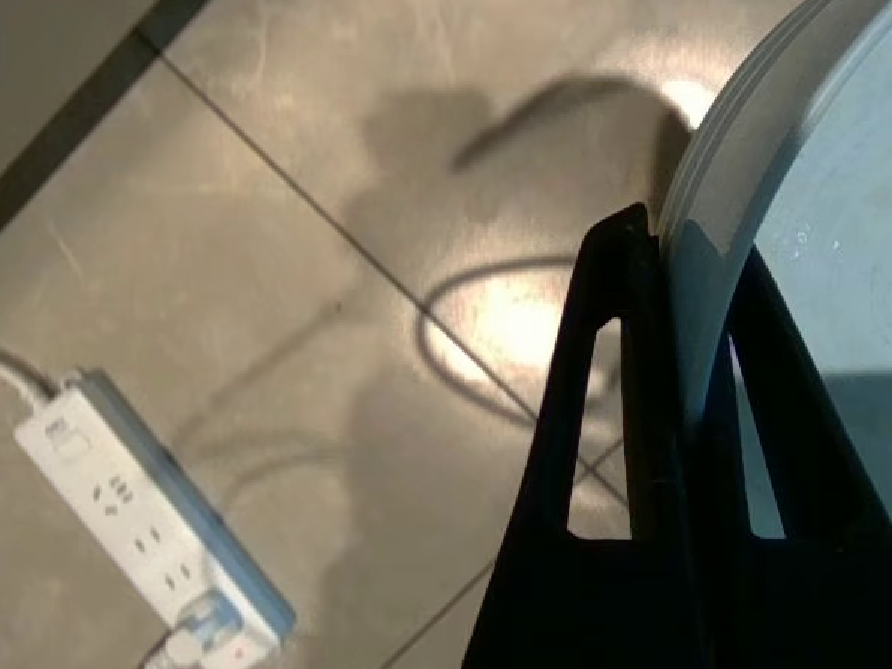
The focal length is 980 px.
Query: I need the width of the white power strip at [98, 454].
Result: 6.6 centimeters.
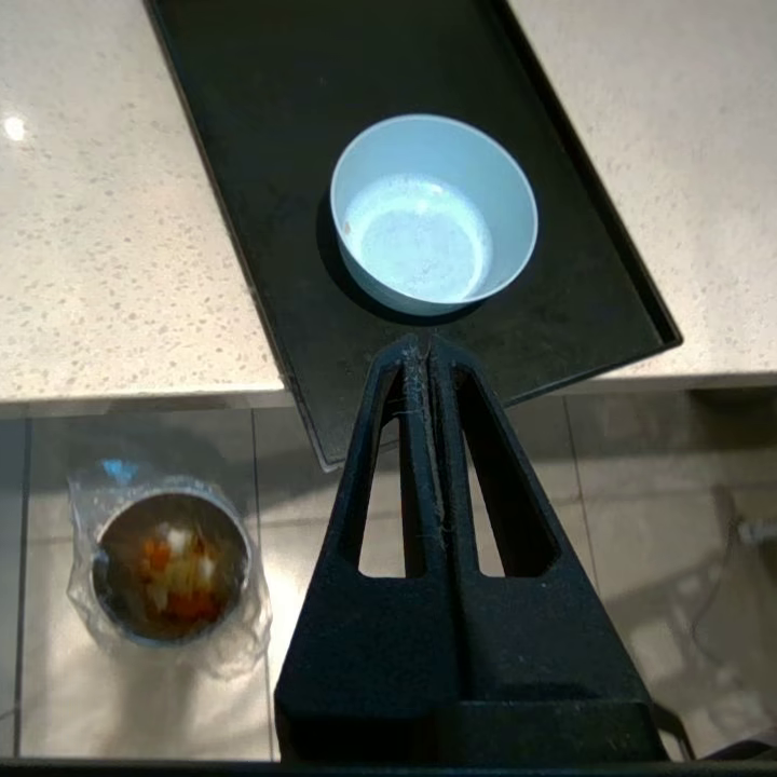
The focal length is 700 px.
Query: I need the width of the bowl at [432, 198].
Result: 11.7 centimeters.
